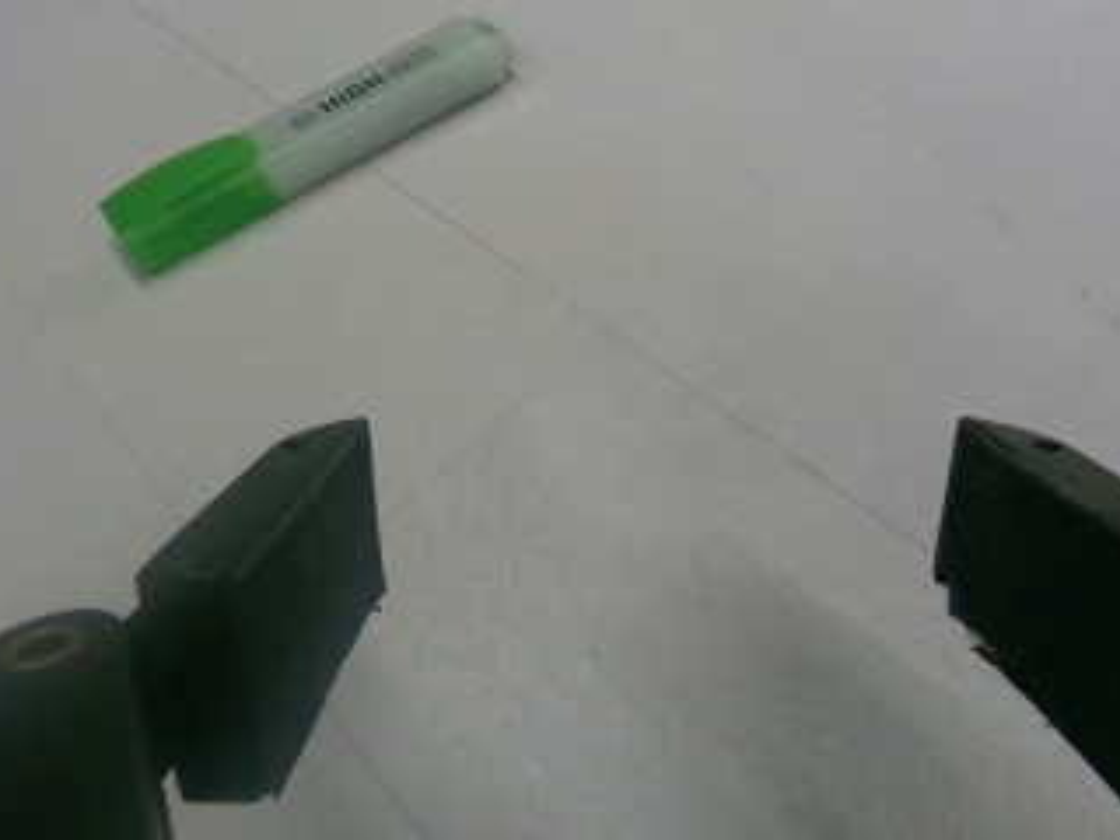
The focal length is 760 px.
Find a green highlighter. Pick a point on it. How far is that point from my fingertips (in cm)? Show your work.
Where the fingertips would meet: pixel (649, 478), depth ≈ 11.2 cm
Green highlighter: pixel (229, 180), depth ≈ 19.3 cm
Ahead = object depth - fingertip depth = 19.3 - 11.2 = 8.1 cm
Right of the fingertips ≈ -10.1 cm
Down from the fingertips ≈ -7.0 cm
Total distance = √(ahead² + right² + down²) = √(8.1² + (-10.1)² + (-7.0)²) = 14.7 cm
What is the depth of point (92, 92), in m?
0.250
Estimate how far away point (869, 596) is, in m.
0.133
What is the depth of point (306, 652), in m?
0.078
